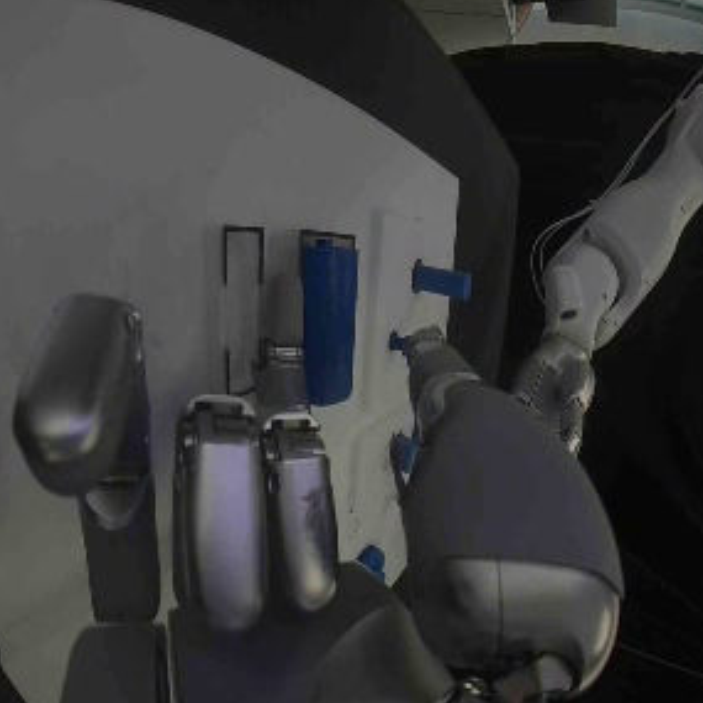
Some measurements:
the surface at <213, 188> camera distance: 120 mm.
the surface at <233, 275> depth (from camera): 124 mm.
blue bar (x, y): <326, 314>
